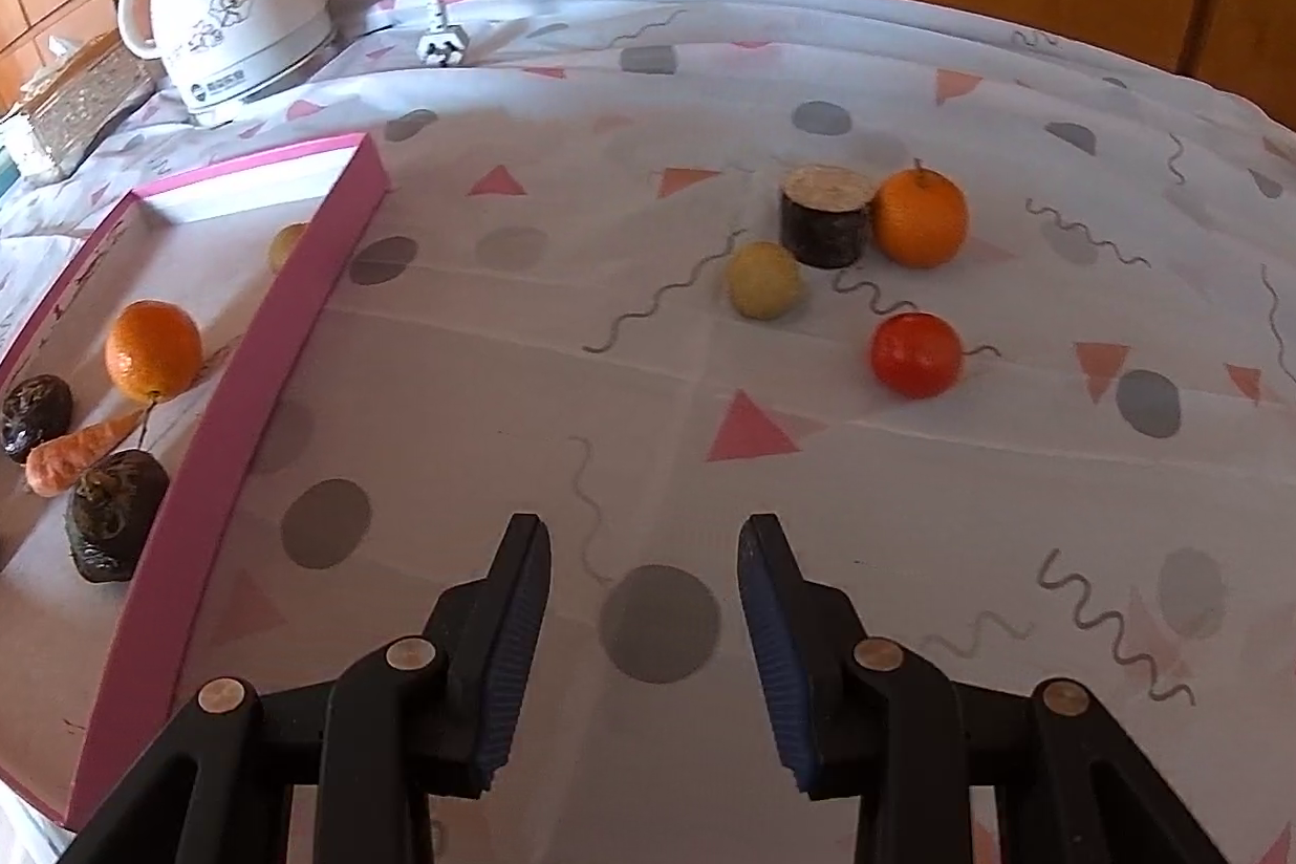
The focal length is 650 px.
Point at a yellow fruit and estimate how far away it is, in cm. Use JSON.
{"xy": [763, 278], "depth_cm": 21.2}
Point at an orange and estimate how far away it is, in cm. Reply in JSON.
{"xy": [152, 353], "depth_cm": 18.6}
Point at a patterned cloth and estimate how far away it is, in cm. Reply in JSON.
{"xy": [1166, 340], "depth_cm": 19.9}
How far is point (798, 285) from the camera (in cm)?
21.7
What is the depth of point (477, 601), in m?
0.090
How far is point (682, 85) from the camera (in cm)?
31.7
